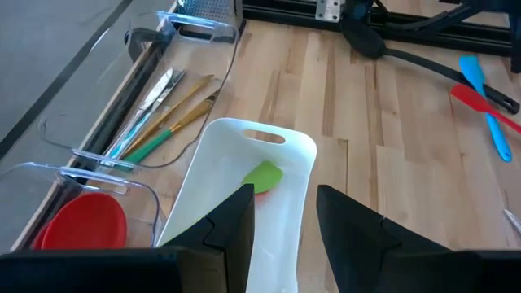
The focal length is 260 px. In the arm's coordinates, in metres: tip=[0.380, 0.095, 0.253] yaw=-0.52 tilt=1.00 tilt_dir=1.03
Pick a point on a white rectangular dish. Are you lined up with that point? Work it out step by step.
White rectangular dish: pixel (221, 179)
Spot straight below the gripper: below the picture
Gap right in the picture ≈ -0.064 m
Gap up in the picture ≈ 0.140 m
Picture right, in the arm's axes = (cos(yaw), sin(yaw)) = (cos(-0.52), sin(-0.52)) = (0.868, -0.497)
Picture up, in the arm's axes = (-sin(yaw), cos(yaw)) = (0.497, 0.868)
Move = gap right * picture right + gap up * picture up = -0.064 * (0.868, -0.497) + 0.140 * (0.497, 0.868) = (0.014, 0.153) m
Target = tip + move = (0.380, 0.095) + (0.014, 0.153) = (0.394, 0.248) m
Distance to move = sqrt(0.014^2 + 0.153^2) = 0.154 m
Lined up (within 0.02 m)? 0.154 >= 0.02, so no
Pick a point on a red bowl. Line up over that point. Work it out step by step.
Red bowl: pixel (85, 221)
Spot straight below the gripper: below the picture
Gap right in the picture ≈ -0.189 m
Gap up in the picture ≈ 0.053 m
Picture right, in the arm's axes = (cos(yaw), sin(yaw)) = (cos(-0.52), sin(-0.52)) = (0.868, -0.497)
Picture up, in the arm's axes = (-sin(yaw), cos(yaw)) = (0.497, 0.868)
Move = gap right * picture right + gap up * picture up = -0.189 * (0.868, -0.497) + 0.053 * (0.497, 0.868) = (-0.138, 0.140) m
Target = tip + move = (0.380, 0.095) + (-0.138, 0.140) = (0.242, 0.235) m
Distance to move = sqrt((-0.138)^2 + 0.140^2) = 0.197 m
Lined up to begin with (within 0.02 m)? 0.197 >= 0.02, so no
